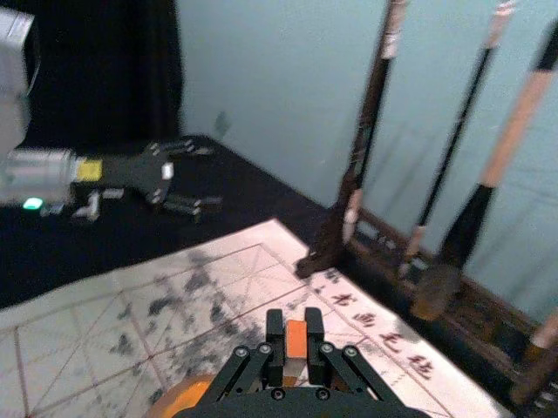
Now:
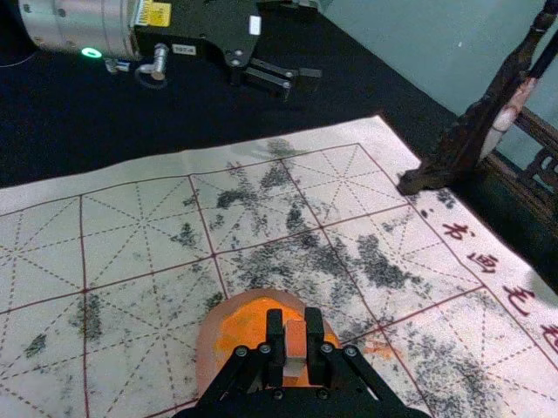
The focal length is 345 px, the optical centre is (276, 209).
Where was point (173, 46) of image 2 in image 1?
[103, 193]
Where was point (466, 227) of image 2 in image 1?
[348, 296]
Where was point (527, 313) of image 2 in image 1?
[399, 351]
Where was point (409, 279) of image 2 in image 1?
hidden
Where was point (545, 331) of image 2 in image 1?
[411, 361]
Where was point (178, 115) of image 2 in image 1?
[104, 241]
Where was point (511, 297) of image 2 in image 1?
[386, 341]
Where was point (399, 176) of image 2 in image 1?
[295, 264]
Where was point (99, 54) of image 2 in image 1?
[39, 205]
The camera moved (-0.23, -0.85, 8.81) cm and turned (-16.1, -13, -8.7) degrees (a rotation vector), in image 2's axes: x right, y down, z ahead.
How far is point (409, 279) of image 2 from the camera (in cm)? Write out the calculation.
Match in image 1: hidden, so can't triangulate
Estimated depth ≈ 27.7 cm
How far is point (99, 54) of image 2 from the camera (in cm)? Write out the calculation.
Match in image 1: (39, 205)
Lens distortion: small
With the camera's turn undone = (39, 205) rotated by (16.1, 13, 8.7) degrees = (141, 83)
Shift in x = 141 - 99 = 42 px
Pixels from centre = 141 - 276 = -135 px
Depth = (focal length × move right - pixels from centre × move ahead) / shift = (345 × (-0.23) - (-135) × 8.81) / 42 = (-79.35 - (-1189.35)) / 42 = 1110 / 42 = 26.4 cm
